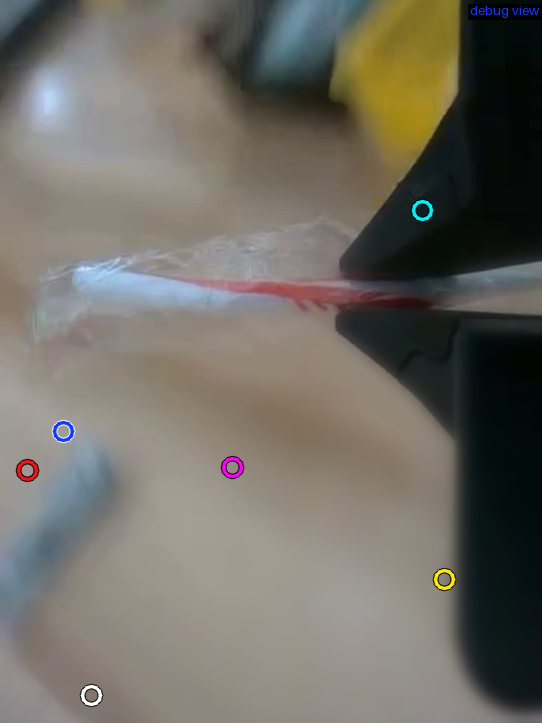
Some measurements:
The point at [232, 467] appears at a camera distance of 0.21 m.
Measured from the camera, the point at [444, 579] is 0.17 m away.
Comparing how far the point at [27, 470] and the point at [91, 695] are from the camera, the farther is the point at [27, 470].
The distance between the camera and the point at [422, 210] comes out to 0.07 m.
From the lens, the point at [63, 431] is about 0.24 m away.
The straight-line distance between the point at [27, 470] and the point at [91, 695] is 0.10 m.
